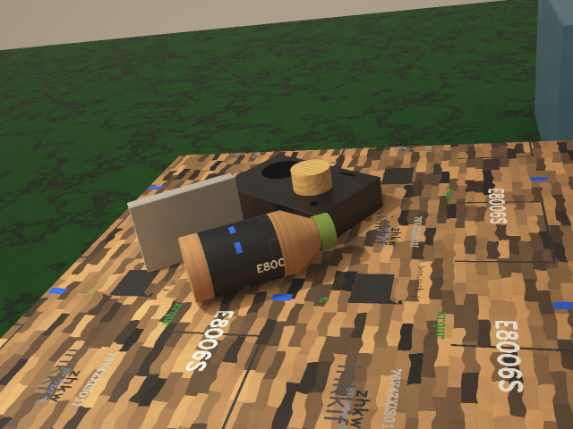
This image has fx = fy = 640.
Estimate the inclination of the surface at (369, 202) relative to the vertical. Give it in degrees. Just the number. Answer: 0
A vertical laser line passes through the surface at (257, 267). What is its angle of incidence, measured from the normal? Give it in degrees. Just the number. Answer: 89
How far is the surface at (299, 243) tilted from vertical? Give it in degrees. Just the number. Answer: 18
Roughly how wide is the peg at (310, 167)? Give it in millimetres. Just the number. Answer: 37
